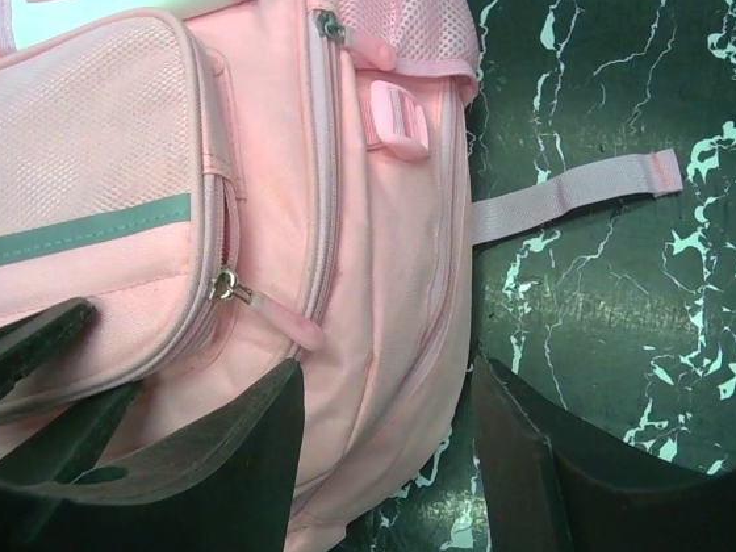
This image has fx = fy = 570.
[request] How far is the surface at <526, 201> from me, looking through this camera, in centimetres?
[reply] 33.6 centimetres
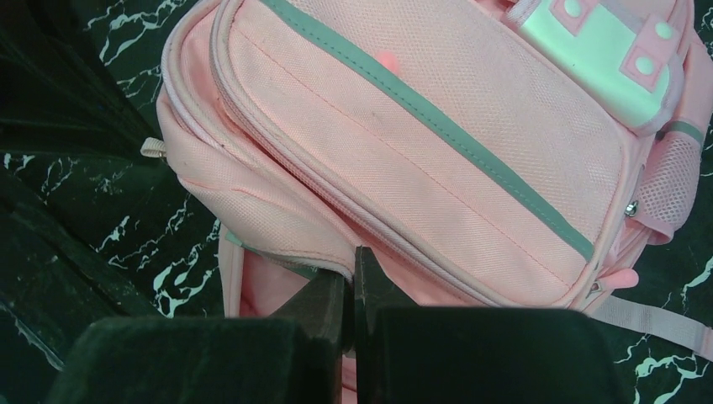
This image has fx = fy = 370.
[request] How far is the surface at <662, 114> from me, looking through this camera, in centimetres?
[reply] 19.4 centimetres
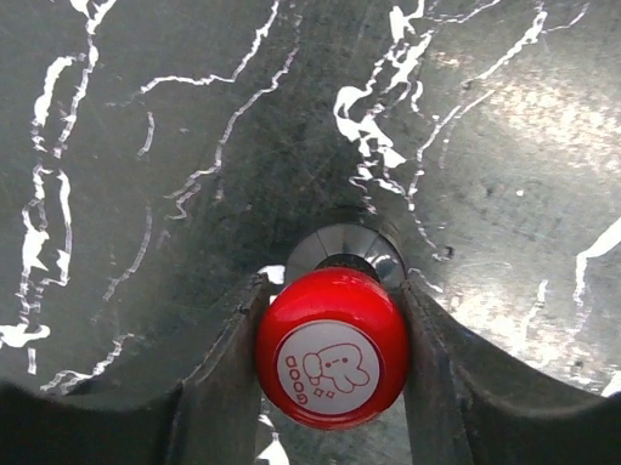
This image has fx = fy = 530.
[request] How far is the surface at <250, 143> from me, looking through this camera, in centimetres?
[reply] 18.2 centimetres
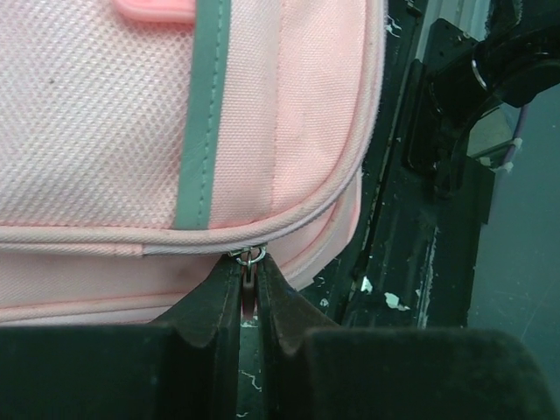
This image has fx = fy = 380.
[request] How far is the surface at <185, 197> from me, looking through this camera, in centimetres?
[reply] 10.3 centimetres
